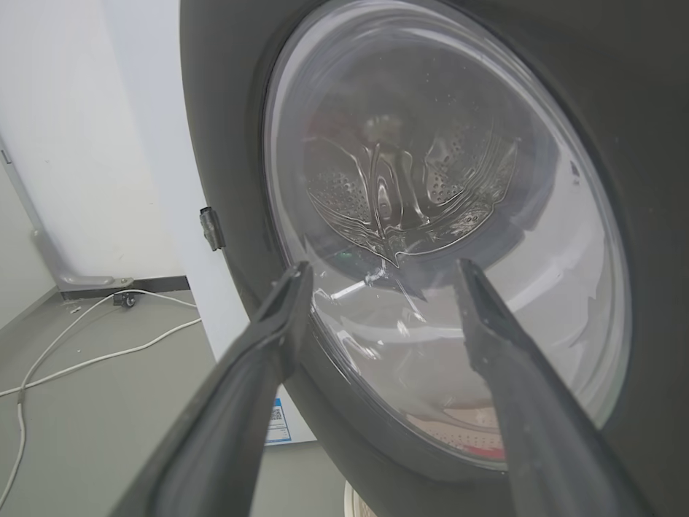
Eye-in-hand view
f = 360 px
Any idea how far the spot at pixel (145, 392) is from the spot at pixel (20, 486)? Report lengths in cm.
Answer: 25 centimeters
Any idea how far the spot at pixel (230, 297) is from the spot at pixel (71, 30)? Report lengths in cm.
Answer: 84 centimeters
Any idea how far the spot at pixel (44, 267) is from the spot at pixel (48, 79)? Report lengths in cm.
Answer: 54 centimeters
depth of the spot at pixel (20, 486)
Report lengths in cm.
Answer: 69 centimeters
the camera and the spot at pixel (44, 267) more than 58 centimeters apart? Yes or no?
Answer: Yes
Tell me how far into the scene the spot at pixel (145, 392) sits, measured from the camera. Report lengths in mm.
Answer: 849 millimeters
